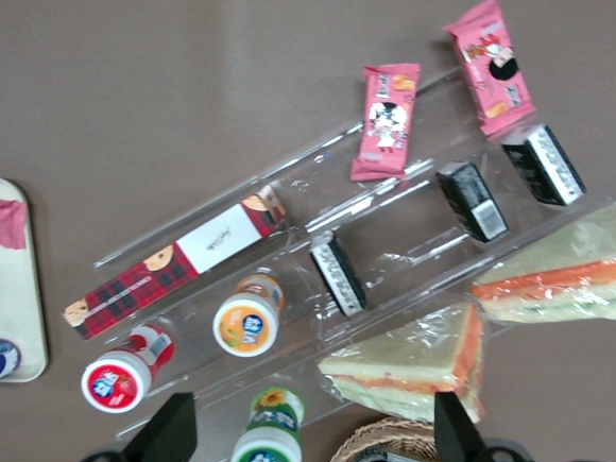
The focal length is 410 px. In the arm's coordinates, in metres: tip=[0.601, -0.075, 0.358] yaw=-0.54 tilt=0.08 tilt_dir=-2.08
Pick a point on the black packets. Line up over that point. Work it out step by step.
Black packets: pixel (472, 200)
Where the gripper would land: (334, 262)
Offset right in the picture ≈ 0.124 m
Offset up in the picture ≈ 0.054 m
Picture right, in the arm's axes = (cos(yaw), sin(yaw)) = (cos(-0.54), sin(-0.54)) = (0.858, -0.514)
Picture up, in the arm's axes = (-sin(yaw), cos(yaw)) = (0.514, 0.858)
Move = offset right × picture right + offset up × picture up = 0.124 × (0.858, -0.514) + 0.054 × (0.514, 0.858) = (0.134, -0.017) m
Target = tip + move = (0.601, -0.075) + (0.134, -0.017) = (0.735, -0.092) m
Distance to move = √(0.134² + (-0.017)²) = 0.135 m
Already lined up (within 0.02 m)? 0.135 ≥ 0.02, so no
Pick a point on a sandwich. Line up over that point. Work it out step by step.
Sandwich: pixel (413, 363)
Where the gripper would land: (334, 262)
Offset right in the picture ≈ 0.060 m
Offset up in the picture ≈ -0.060 m
Picture right, in the arm's axes = (cos(yaw), sin(yaw)) = (cos(-0.54), sin(-0.54)) = (0.858, -0.514)
Picture up, in the arm's axes = (-sin(yaw), cos(yaw)) = (0.514, 0.858)
Move = offset right × picture right + offset up × picture up = 0.060 × (0.858, -0.514) + (-0.060) × (0.514, 0.858) = (0.021, -0.082) m
Target = tip + move = (0.601, -0.075) + (0.021, -0.082) = (0.622, -0.157) m
Distance to move = √(0.021² + (-0.082)²) = 0.085 m
Already lined up (within 0.02 m)? 0.085 ≥ 0.02, so no
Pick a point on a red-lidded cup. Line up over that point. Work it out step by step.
Red-lidded cup: pixel (118, 381)
Where the gripper would land: (334, 262)
Offset right in the picture ≈ -0.194 m
Offset up in the picture ≈ -0.096 m
Picture right, in the arm's axes = (cos(yaw), sin(yaw)) = (cos(-0.54), sin(-0.54)) = (0.858, -0.514)
Picture up, in the arm's axes = (-sin(yaw), cos(yaw)) = (0.514, 0.858)
Move = offset right × picture right + offset up × picture up = -0.194 × (0.858, -0.514) + (-0.096) × (0.514, 0.858) = (-0.216, 0.017) m
Target = tip + move = (0.601, -0.075) + (-0.216, 0.017) = (0.385, -0.058) m
Distance to move = √((-0.216)² + 0.017²) = 0.217 m
Already lined up (within 0.02 m)? 0.217 ≥ 0.02, so no
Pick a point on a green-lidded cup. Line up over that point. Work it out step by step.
Green-lidded cup: pixel (266, 458)
Where the gripper would land: (334, 262)
Offset right in the picture ≈ -0.054 m
Offset up in the picture ≈ -0.133 m
Picture right, in the arm's axes = (cos(yaw), sin(yaw)) = (cos(-0.54), sin(-0.54)) = (0.858, -0.514)
Picture up, in the arm's axes = (-sin(yaw), cos(yaw)) = (0.514, 0.858)
Move = offset right × picture right + offset up × picture up = -0.054 × (0.858, -0.514) + (-0.133) × (0.514, 0.858) = (-0.115, -0.086) m
Target = tip + move = (0.601, -0.075) + (-0.115, -0.086) = (0.486, -0.161) m
Distance to move = √((-0.115)² + (-0.086)²) = 0.144 m
Already lined up (within 0.02 m)? 0.144 ≥ 0.02, so no
